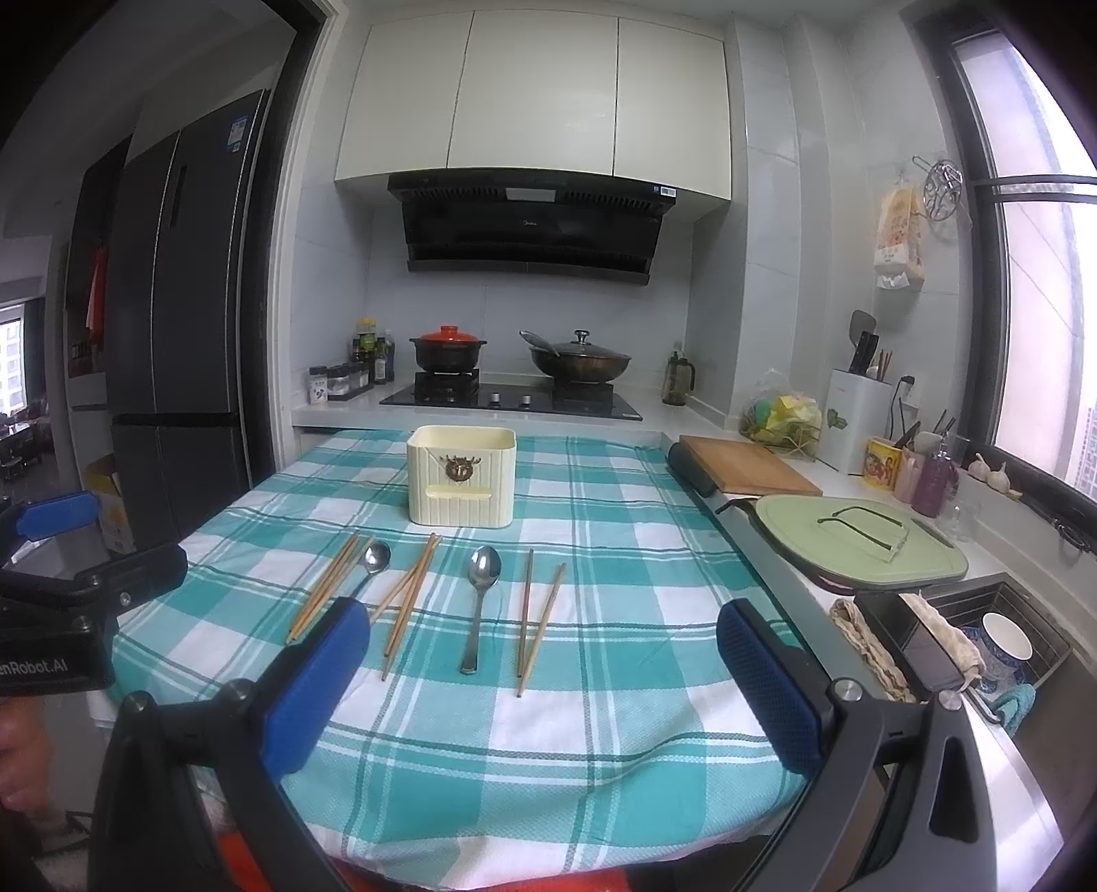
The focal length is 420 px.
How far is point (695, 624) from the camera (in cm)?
43.8
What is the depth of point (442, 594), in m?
0.468
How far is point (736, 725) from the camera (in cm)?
28.2
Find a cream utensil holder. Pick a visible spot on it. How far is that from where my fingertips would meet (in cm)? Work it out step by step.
Where the fingertips would meet: pixel (544, 590), depth ~ 12.9 cm
Cream utensil holder: pixel (459, 468), depth ~ 59.1 cm
Ahead = object depth - fingertip depth = 59.1 - 12.9 = 46.2 cm
Right of the fingertips ~ -11.7 cm
Down from the fingertips ~ -4.4 cm
Straight-line distance = sqrt(ahead**2 + right**2 + down**2) = sqrt(46.2**2 + (-11.7)**2 + (-4.4)**2) = 47.9 cm
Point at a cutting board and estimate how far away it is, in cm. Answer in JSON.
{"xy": [744, 468], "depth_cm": 73.8}
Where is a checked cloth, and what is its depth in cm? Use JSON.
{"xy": [630, 754], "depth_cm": 27.5}
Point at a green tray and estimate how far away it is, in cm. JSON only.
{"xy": [851, 556], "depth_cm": 43.5}
